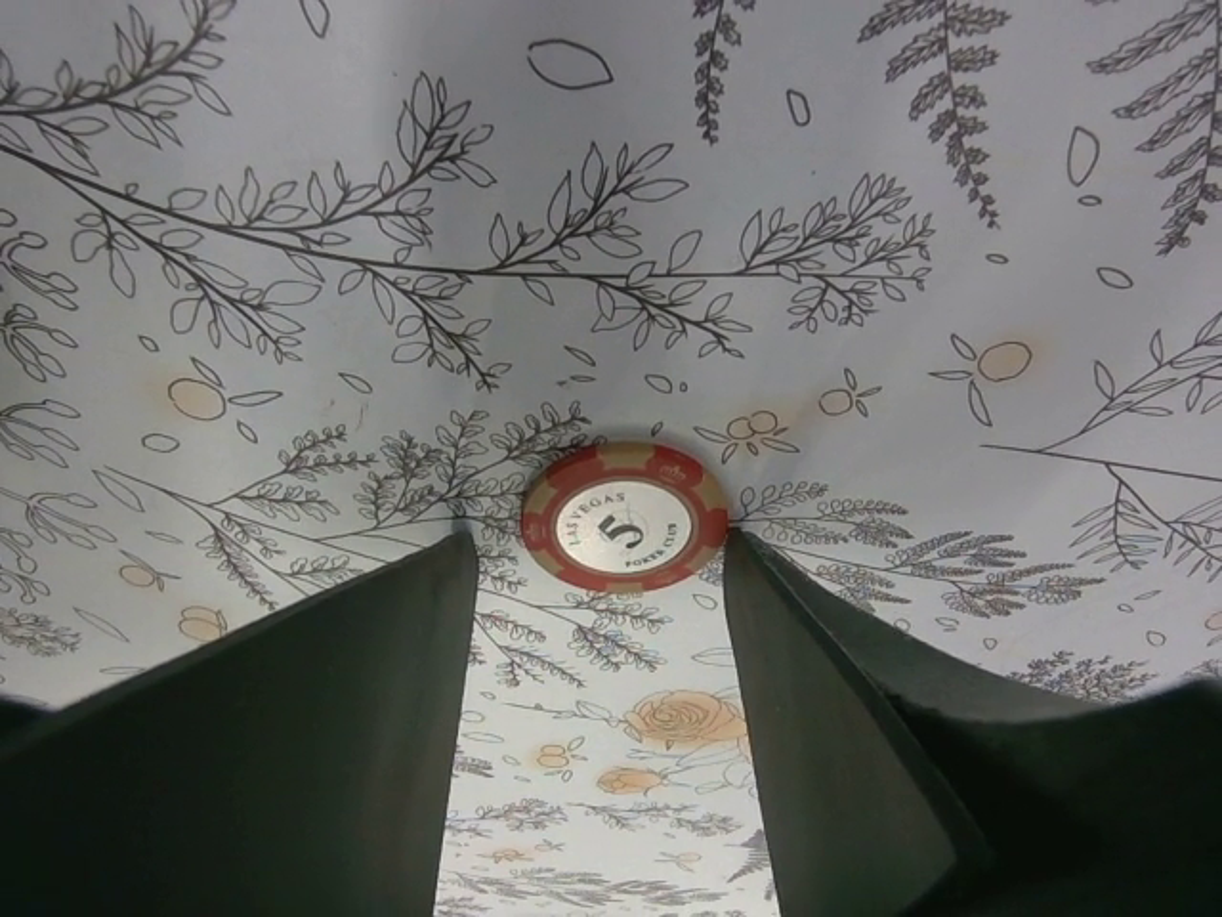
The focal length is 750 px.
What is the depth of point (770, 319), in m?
0.12
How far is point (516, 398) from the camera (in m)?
0.13
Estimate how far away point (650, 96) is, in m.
0.09
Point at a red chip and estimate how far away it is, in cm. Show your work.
Location: (625, 516)
Edges: (524, 517), (726, 517)
Apparent size = 726 - 524 = 202 px
True size ≈ 3.9 cm
Distance = focal length · true size / apparent size = 750 · 3.9 / 202 = 14.5 cm
